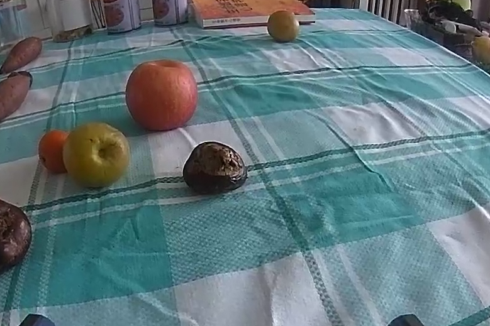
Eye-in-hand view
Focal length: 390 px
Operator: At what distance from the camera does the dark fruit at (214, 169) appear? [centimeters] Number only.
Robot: 26.0
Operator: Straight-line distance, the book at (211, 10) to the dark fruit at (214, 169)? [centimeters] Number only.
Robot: 48.0
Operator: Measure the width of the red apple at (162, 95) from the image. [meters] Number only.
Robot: 0.064
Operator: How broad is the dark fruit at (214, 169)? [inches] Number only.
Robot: 1.7
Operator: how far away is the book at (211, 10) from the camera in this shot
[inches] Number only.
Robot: 24.4
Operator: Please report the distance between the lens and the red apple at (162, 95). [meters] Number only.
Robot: 0.318
